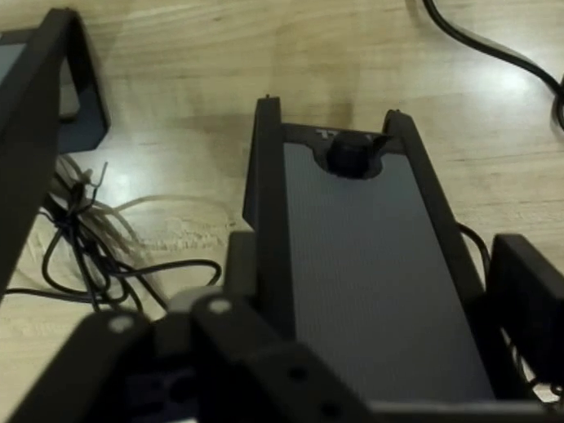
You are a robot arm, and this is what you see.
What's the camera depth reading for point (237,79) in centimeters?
28.2

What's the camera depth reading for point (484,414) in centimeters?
9.5

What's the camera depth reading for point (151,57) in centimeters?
27.4

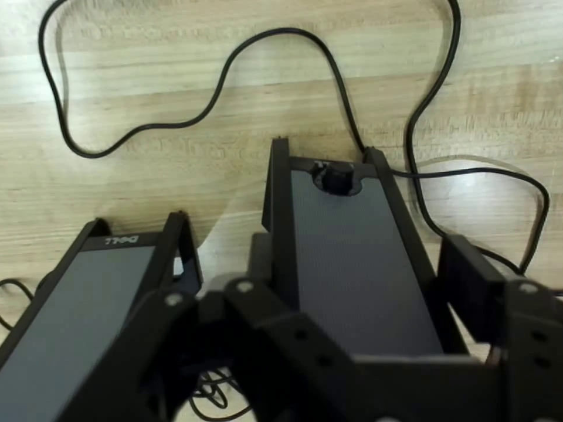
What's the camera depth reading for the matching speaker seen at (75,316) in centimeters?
20.4

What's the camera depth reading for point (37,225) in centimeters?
29.1

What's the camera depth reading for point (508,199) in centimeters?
27.3

